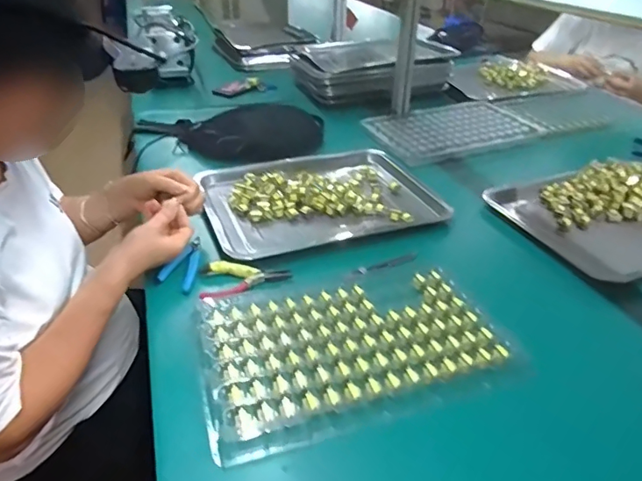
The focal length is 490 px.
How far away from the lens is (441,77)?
123.0 centimetres

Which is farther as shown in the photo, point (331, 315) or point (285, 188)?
point (285, 188)

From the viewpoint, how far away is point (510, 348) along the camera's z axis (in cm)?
54.6

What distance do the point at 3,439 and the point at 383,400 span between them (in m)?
0.39

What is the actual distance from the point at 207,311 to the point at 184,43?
929 mm

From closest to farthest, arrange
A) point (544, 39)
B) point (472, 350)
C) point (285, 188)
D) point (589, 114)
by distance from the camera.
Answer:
point (472, 350) → point (285, 188) → point (589, 114) → point (544, 39)

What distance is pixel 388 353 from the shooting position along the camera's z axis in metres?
0.54

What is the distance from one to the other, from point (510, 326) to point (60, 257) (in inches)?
22.35

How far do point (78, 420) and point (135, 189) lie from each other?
1.044ft

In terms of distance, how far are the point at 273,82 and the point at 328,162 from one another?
1.748 ft

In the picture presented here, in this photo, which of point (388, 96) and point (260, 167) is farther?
point (388, 96)

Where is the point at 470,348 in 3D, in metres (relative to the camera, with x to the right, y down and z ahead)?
(0.167, 0.120, 0.551)

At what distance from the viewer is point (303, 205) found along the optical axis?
80.3 centimetres

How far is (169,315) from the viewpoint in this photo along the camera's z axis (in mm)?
586

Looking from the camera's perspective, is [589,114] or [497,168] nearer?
[497,168]

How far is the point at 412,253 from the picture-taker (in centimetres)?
71.3

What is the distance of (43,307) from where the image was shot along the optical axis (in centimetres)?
59.0

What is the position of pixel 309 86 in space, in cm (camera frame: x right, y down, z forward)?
(-2.7, -35.6, 114.0)

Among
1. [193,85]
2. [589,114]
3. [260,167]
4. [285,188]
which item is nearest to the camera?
[285,188]

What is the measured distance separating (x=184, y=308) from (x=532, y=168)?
28.15 inches

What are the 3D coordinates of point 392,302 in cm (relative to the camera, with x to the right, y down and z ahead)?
(8.9, 7.7, 61.3)

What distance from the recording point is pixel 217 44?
1550 mm

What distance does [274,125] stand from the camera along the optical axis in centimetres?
106.1
